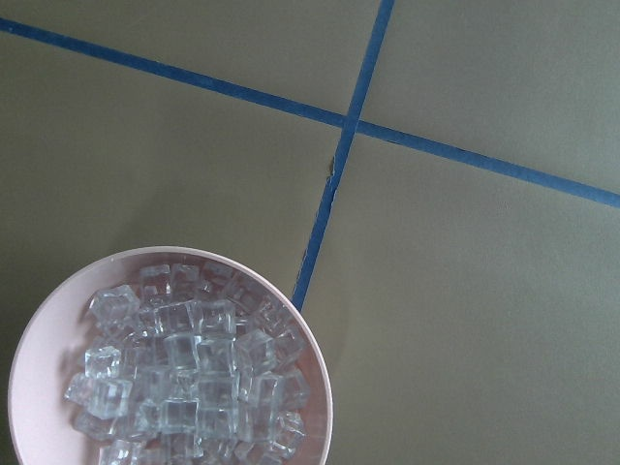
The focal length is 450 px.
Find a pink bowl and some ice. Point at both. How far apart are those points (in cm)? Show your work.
Pink bowl: at (59, 333), depth: about 30.4 cm
Ice: at (255, 346), depth: about 30.9 cm
Gap in the image plane: about 13.3 cm
Depth gap = 30.9 - 30.4 = 0.5 cm
Straight-line distance = sqrt(gap in the image plane^2 + depth gap^2) = sqrt(13.3^2 + 0.5^2) = 13.3 cm
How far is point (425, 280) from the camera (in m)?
0.360
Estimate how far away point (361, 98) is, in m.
0.356
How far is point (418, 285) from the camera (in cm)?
36.1
